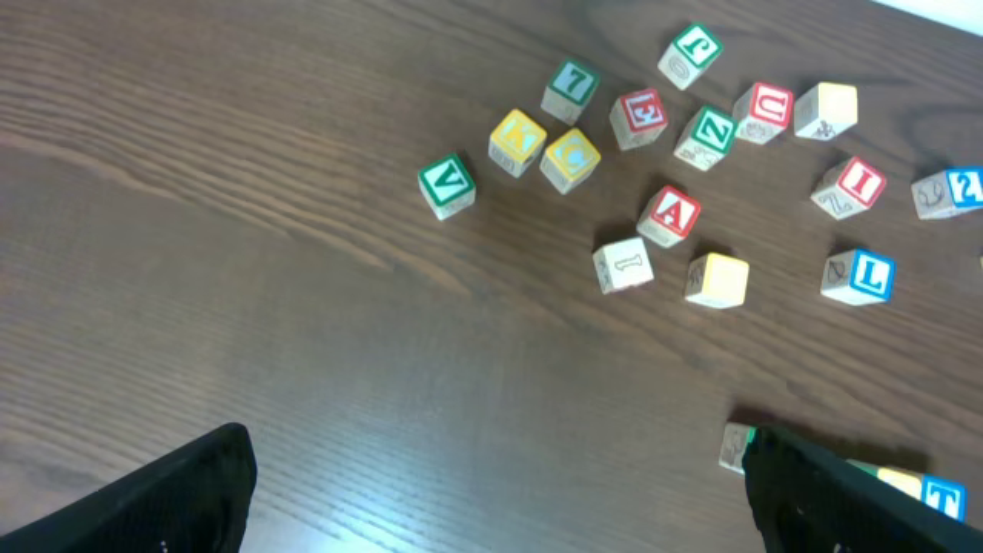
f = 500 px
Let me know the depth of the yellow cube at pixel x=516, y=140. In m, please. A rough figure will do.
0.35 m
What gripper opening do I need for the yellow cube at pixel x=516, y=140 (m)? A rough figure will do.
0.03 m
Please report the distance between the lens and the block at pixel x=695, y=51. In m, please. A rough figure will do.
0.37 m
